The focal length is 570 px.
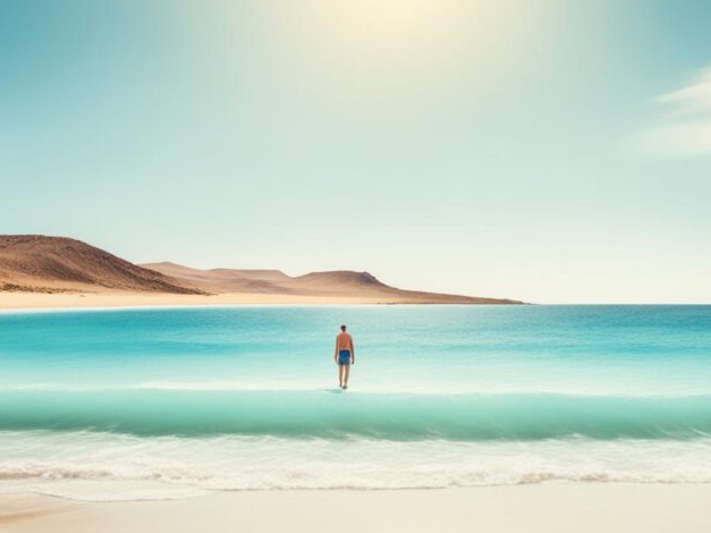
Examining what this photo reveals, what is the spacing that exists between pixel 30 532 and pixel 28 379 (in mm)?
10352

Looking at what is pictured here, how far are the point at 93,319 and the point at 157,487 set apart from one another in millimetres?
39401

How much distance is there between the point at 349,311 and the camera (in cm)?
7460

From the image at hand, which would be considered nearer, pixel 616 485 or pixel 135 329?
pixel 616 485

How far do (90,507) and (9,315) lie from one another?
145 feet

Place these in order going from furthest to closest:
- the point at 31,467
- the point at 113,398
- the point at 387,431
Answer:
the point at 113,398, the point at 387,431, the point at 31,467

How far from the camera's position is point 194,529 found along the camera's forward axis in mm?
4544

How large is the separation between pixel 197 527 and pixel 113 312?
52.5 metres

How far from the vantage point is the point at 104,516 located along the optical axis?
4915 millimetres

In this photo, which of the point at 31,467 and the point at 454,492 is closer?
the point at 454,492

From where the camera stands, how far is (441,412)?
9.37 meters

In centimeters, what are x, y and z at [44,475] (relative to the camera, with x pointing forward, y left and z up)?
(620, 318, -219)

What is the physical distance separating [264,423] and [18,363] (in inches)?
447

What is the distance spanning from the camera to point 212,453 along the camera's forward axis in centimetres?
711

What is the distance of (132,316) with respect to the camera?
157 feet

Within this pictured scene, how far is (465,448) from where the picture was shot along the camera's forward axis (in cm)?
705

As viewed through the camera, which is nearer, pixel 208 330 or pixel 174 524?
pixel 174 524

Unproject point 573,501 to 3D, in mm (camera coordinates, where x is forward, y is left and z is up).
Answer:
(4855, -1985, -2147)

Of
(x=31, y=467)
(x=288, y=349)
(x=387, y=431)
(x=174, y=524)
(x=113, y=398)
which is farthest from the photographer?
(x=288, y=349)

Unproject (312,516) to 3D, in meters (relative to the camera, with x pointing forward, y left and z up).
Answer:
(4.74, 0.35, -2.11)

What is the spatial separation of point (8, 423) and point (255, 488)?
215 inches

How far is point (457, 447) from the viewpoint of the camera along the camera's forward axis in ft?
23.3

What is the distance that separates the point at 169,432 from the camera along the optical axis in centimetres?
837
